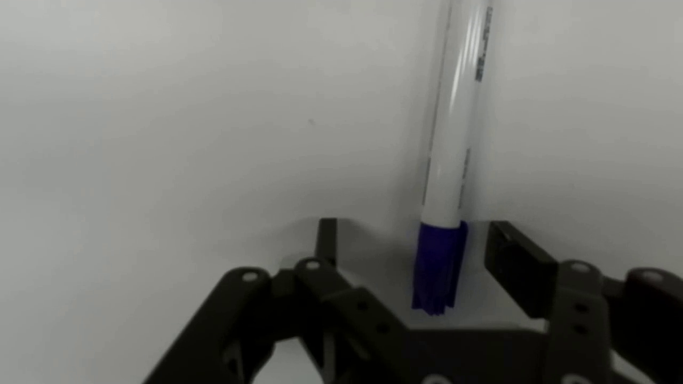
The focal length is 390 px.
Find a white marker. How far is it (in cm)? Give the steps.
Location: (447, 160)
Opposite edges: (430, 153), (467, 158)
Size in the image = sqrt((467 - 430)^2 + (158 - 153)^2) = 37 px
Physical size ≈ 1.5 cm
Depth = focal length * physical size / size in the image = 390 * 1.5 / 37 = 15.8 cm
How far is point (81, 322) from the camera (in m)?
0.187
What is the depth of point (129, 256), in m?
0.179
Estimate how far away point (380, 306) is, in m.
0.095
